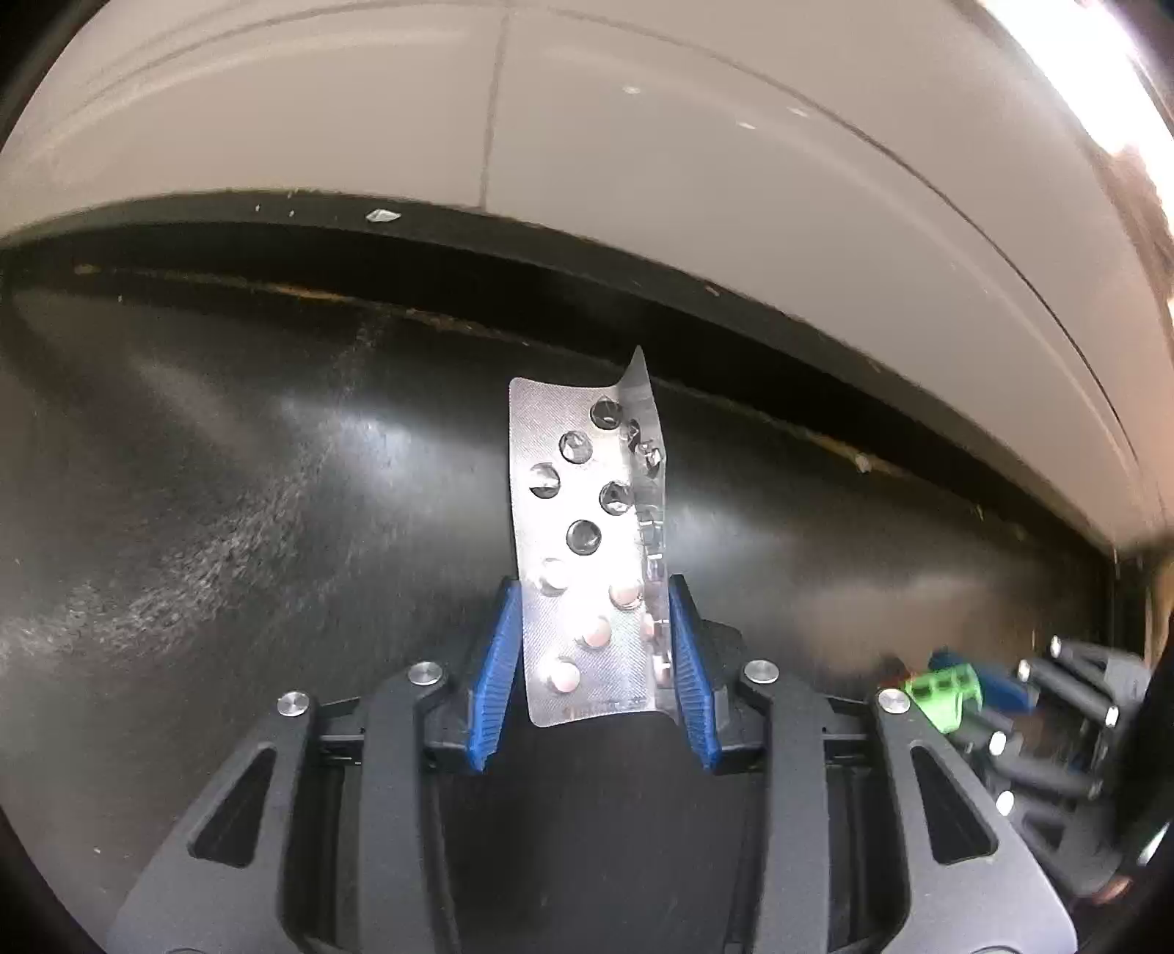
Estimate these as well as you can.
Input: Check whether the width of the silver blister pack at (585, 448) is under 2.4 centimeters. (Y/N)
Output: N
Input: How far from the camera would you say the silver blister pack at (585, 448) is? Measure in centimeters. Just the number.
Output: 15.1
